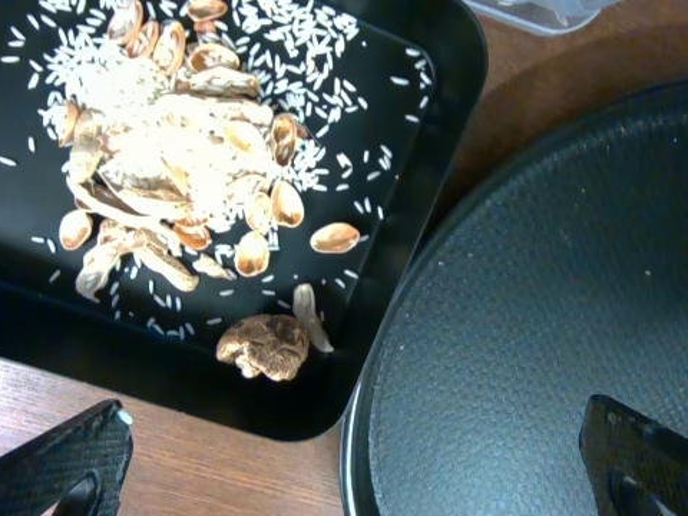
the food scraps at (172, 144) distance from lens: 19.5 cm
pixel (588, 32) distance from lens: 20.3 cm
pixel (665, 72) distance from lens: 20.8 cm
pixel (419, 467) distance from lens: 24.7 cm
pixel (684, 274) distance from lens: 22.6 cm
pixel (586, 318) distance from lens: 23.0 cm
